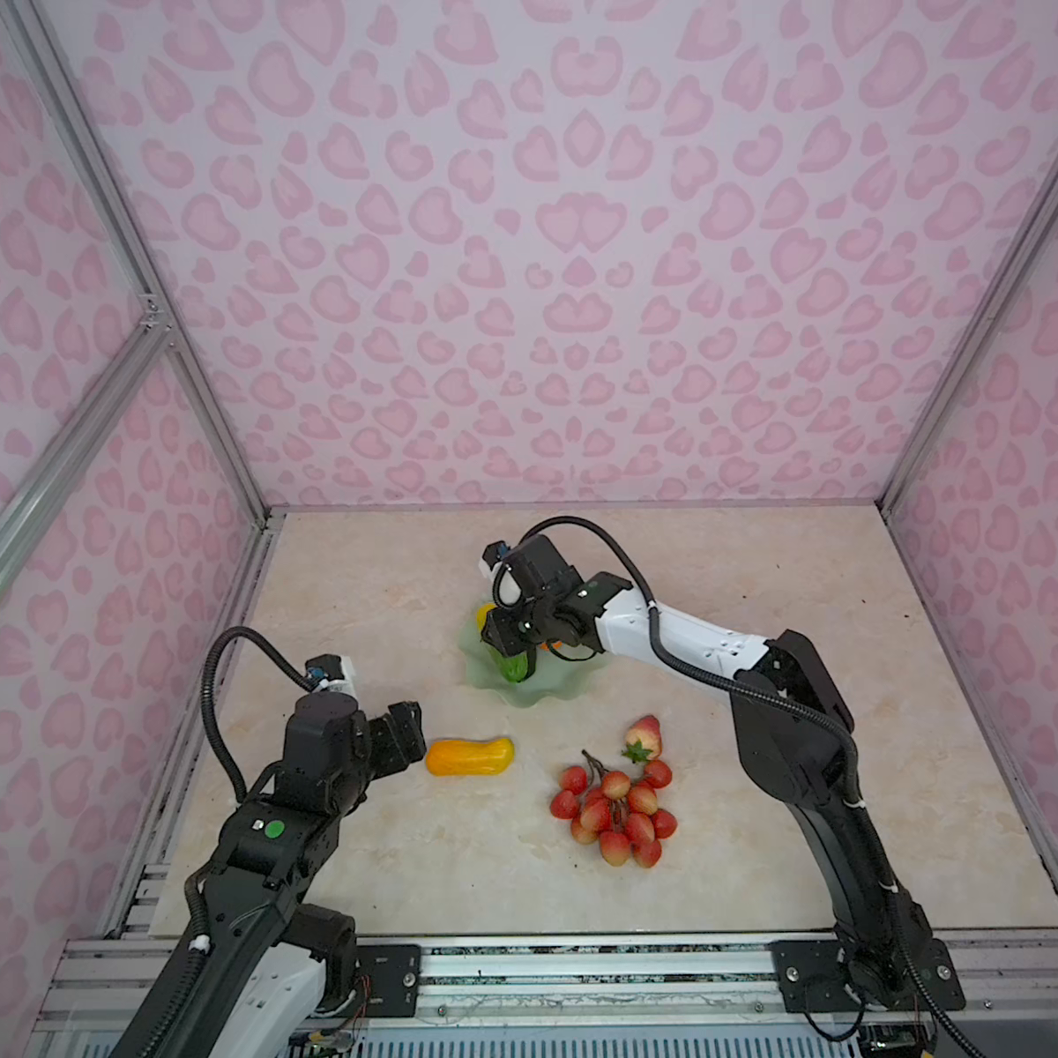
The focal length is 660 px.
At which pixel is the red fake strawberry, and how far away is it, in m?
(643, 738), 0.890 m
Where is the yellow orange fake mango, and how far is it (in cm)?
(491, 756), 88.8 cm
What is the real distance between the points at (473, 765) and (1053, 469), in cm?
87.8
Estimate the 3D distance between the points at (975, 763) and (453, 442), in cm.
94.0
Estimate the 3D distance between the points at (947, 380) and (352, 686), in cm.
101.3
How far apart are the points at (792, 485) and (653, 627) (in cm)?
74.4
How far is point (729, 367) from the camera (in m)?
1.054
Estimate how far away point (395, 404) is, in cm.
110.2
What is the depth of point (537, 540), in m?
0.765
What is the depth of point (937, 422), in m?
1.099
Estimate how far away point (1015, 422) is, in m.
0.960
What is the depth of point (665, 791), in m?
0.878
